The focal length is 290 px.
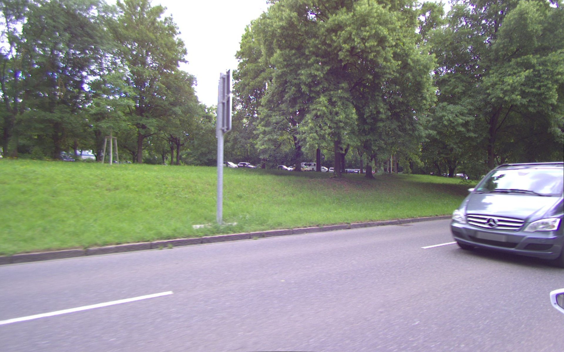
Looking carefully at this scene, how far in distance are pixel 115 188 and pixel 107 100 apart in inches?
525

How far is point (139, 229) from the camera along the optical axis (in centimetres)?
716

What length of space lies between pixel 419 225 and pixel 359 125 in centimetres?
766

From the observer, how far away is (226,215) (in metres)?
9.62

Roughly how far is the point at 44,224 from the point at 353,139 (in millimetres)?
13097

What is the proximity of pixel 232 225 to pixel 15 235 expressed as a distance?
474 centimetres

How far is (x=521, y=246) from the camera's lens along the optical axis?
20.7 ft

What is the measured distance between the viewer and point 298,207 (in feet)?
37.9

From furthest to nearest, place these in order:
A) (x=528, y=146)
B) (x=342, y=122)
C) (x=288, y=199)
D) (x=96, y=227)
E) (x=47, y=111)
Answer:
1. (x=47, y=111)
2. (x=528, y=146)
3. (x=342, y=122)
4. (x=288, y=199)
5. (x=96, y=227)

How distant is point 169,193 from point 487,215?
10.0 metres

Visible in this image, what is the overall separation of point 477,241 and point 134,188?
437 inches

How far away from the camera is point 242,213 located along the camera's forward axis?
32.4 ft

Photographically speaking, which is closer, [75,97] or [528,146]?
[528,146]

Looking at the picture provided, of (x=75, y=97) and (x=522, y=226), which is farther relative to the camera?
(x=75, y=97)

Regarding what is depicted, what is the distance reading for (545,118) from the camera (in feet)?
55.2

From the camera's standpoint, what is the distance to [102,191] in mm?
10030

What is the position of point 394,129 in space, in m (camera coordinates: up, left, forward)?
(2.69, -6.39, 16.75)

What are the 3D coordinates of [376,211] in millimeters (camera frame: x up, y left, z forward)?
(-1254, -3651, 11448)

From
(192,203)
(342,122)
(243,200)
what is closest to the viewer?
(192,203)

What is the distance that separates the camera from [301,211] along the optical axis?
1078cm

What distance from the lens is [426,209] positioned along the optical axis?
501 inches

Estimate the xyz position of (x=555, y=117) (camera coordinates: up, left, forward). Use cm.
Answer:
(343, -1595, 1702)

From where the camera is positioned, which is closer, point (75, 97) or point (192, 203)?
point (192, 203)
